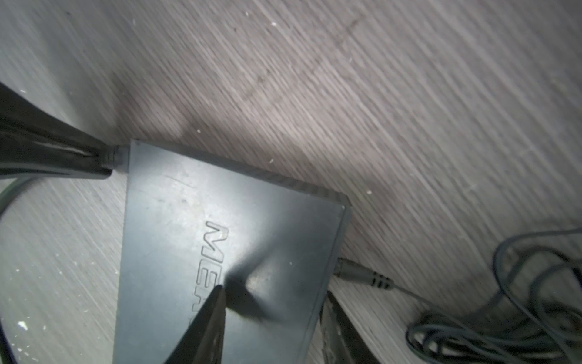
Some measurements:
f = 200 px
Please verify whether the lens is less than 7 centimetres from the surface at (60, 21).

no

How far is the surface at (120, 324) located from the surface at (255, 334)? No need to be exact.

8 centimetres

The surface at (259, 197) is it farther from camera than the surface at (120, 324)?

no

